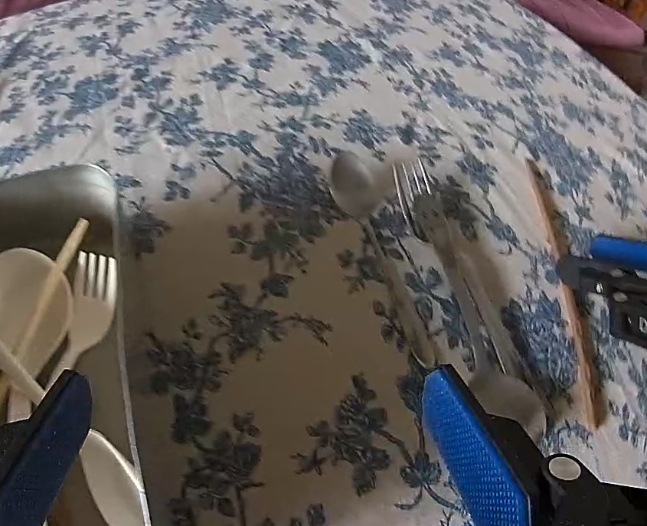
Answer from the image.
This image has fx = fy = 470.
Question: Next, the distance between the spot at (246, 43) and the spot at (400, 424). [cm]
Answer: 36.9cm

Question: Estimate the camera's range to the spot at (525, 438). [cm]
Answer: 8.4cm

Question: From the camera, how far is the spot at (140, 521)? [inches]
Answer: 6.3in

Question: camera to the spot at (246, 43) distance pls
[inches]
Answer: 16.3in

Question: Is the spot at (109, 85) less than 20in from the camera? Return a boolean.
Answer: True

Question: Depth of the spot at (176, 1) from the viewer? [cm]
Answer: 48.1cm

